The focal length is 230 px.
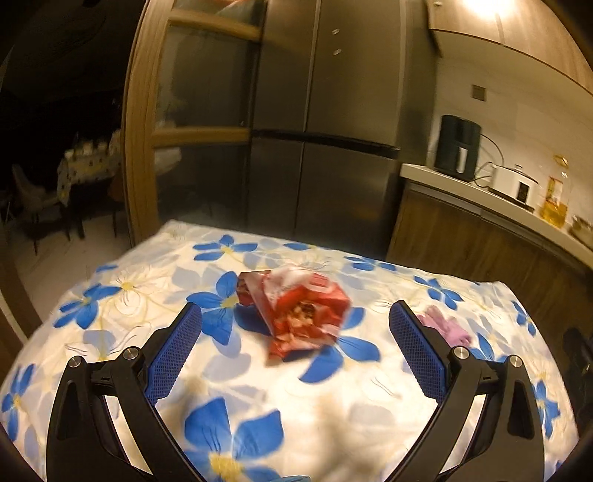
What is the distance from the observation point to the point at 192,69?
738 mm

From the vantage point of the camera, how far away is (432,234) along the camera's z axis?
0.742 meters

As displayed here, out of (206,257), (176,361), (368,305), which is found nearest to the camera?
(176,361)

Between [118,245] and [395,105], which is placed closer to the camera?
[395,105]

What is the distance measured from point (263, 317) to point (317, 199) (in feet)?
2.441

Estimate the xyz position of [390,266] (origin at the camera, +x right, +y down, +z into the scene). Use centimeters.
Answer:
(16.8, 4.3, 38.1)

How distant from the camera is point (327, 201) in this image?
2.804 ft

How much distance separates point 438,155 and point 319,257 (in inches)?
37.45

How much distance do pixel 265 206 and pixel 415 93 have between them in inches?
33.07

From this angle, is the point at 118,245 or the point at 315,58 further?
the point at 118,245

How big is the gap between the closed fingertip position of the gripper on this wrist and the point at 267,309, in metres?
0.059

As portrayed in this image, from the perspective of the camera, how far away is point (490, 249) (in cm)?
59.2

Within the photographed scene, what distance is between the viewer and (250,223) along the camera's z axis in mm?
1206

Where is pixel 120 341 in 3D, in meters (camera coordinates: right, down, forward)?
(-0.165, 0.093, 0.153)

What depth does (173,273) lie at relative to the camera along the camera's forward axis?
0.268 meters

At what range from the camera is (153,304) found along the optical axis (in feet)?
0.692

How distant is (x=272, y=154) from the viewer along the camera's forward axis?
971 mm

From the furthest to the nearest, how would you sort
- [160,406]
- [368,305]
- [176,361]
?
1. [368,305]
2. [160,406]
3. [176,361]

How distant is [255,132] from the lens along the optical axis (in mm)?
1020

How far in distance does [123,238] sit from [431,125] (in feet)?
7.705

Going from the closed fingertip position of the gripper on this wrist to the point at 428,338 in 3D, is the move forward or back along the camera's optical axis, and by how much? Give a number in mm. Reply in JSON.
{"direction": "back", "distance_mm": 57}

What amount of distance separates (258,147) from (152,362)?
1.093 meters

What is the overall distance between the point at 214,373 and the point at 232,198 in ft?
3.852

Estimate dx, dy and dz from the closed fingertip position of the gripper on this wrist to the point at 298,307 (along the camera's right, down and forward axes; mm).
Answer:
(3, 21, 60)

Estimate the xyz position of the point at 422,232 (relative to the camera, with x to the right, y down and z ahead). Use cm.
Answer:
(47.8, -3.6, 76.5)

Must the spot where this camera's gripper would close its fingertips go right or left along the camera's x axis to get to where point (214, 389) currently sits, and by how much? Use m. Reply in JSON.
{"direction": "left", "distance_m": 0.063}

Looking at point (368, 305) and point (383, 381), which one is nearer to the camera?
point (383, 381)
